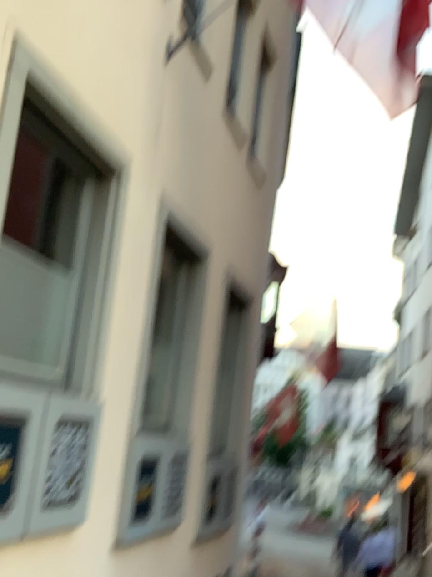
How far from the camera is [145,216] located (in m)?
4.80

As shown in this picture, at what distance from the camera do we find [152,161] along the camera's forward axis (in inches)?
194

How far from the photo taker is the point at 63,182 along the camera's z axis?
435 centimetres

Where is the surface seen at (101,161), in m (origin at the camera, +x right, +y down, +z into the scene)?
(-0.67, -0.75, 4.34)

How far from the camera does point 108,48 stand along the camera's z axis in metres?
4.22

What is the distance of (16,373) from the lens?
3.41 m

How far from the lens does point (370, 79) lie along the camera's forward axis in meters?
4.80

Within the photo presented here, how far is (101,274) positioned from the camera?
4.38 meters

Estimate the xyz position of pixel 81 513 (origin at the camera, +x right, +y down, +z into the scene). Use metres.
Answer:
(-0.78, 1.30, 4.21)

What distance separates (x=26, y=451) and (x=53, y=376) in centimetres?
46

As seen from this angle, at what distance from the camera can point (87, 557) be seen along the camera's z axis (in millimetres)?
4357

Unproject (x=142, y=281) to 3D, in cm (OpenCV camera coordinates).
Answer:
(-48, -5, 480)

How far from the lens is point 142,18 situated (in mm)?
4720
